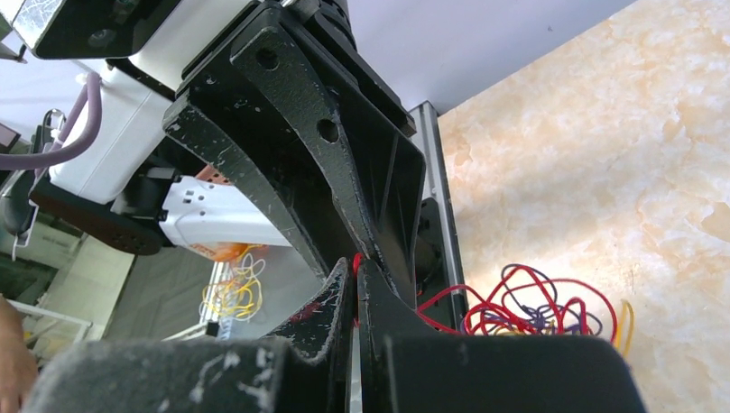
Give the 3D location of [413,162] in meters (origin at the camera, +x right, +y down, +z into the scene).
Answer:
(0.024, -0.021, 0.191)

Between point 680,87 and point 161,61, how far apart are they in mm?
485

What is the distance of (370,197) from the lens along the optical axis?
0.519 feet

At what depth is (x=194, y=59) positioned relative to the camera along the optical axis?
0.157 metres

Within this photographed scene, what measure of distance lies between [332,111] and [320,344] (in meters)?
0.094

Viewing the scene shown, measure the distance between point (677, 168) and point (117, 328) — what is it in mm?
3991

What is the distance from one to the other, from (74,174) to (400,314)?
0.369m

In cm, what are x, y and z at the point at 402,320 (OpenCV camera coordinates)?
(0.8, 2.5, 8.6)

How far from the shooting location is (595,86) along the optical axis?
18.60 inches

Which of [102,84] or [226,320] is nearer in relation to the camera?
[102,84]

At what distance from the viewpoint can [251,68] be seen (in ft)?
0.456

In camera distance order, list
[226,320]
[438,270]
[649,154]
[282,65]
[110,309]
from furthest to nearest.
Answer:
1. [110,309]
2. [226,320]
3. [438,270]
4. [649,154]
5. [282,65]

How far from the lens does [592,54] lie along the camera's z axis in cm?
49.8

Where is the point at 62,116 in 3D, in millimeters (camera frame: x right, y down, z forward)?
(-435, -129, 562)

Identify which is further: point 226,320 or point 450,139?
point 226,320

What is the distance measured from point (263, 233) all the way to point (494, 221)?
10.73 inches

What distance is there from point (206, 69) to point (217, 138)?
0.027m

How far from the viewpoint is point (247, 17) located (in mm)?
144

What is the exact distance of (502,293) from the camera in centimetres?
42.4

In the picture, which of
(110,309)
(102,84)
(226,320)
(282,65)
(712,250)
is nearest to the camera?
(282,65)

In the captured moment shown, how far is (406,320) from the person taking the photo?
86 millimetres

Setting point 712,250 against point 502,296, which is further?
point 502,296

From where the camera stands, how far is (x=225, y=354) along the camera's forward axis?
33mm
